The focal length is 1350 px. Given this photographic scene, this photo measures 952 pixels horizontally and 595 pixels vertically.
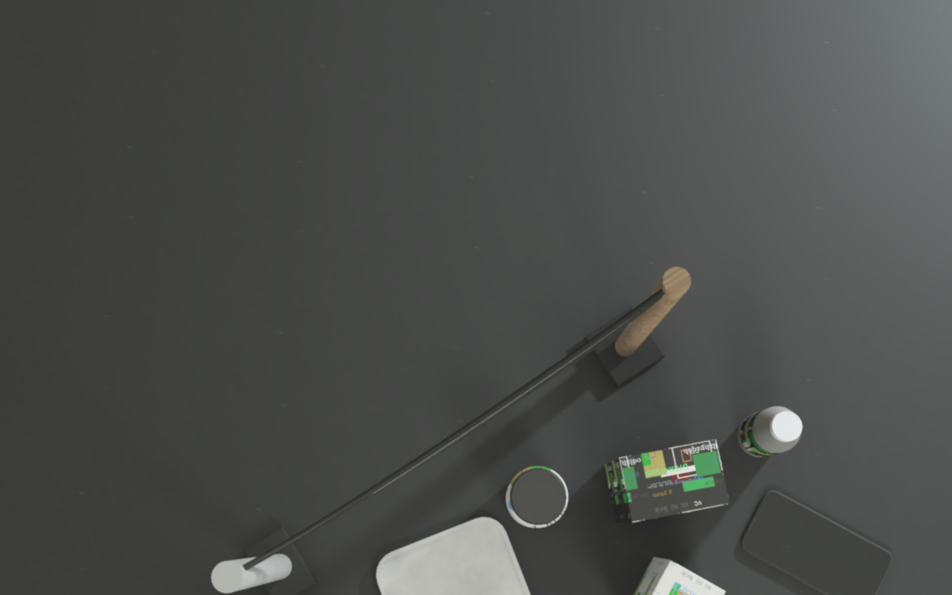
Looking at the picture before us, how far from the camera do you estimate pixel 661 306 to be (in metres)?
1.166

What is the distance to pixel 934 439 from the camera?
150.4 cm

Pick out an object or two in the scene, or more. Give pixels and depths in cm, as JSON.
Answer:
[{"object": "bottle", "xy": [769, 431], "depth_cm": 138.4}, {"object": "phone", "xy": [814, 548], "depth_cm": 147.6}]

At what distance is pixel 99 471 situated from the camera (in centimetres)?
150.3

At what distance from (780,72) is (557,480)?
0.560m

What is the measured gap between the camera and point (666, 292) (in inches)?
43.77

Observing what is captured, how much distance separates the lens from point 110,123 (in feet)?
5.151

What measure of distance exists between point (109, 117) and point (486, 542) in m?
0.654

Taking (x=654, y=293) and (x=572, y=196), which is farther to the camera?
(x=572, y=196)

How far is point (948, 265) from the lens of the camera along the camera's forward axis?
5.040ft

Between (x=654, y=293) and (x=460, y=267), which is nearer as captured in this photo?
(x=654, y=293)

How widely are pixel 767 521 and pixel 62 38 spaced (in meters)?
0.982

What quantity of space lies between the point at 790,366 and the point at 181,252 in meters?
0.703

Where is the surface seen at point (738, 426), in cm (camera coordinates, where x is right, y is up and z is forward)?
(29.3, -14.4, 150.7)

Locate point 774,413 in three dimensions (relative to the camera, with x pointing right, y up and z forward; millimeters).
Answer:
(307, -120, 1390)

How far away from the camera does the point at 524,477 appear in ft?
4.530

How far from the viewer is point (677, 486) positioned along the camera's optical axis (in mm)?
1335

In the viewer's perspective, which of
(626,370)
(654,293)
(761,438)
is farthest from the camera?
(626,370)
